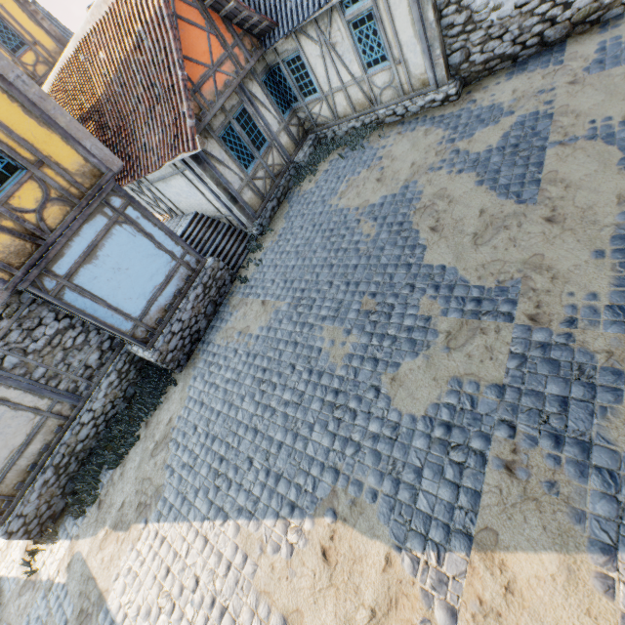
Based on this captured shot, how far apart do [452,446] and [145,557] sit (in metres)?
6.26

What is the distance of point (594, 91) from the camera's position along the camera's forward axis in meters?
6.41

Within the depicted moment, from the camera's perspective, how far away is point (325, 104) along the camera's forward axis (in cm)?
1054

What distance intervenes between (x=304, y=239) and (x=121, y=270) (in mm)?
4758

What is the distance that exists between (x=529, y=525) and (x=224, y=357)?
671 centimetres

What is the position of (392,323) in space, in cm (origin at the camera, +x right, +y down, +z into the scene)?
(153, 22, 600)

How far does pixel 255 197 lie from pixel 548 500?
1002 centimetres

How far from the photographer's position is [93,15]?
807cm

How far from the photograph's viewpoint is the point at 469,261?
584cm

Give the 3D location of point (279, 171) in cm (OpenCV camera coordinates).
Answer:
(-114, -493, 1092)

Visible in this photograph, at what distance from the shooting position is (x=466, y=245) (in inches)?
239

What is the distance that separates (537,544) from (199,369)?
24.5ft

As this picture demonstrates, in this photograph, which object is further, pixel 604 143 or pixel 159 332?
pixel 159 332

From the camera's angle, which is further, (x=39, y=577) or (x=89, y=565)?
(x=39, y=577)

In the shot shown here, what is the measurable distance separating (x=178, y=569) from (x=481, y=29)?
13.6 metres

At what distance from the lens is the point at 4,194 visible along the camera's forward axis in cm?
598

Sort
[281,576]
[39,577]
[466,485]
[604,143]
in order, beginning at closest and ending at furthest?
1. [466,485]
2. [281,576]
3. [604,143]
4. [39,577]

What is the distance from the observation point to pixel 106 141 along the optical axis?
33.3 feet

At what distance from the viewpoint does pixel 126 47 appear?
779cm

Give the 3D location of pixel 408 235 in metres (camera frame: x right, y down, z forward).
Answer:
(2.15, -1.71, 6.98)

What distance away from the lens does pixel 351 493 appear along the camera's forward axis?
15.7ft

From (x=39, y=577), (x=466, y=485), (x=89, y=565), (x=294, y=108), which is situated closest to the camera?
(x=466, y=485)

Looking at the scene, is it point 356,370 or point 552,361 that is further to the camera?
point 356,370
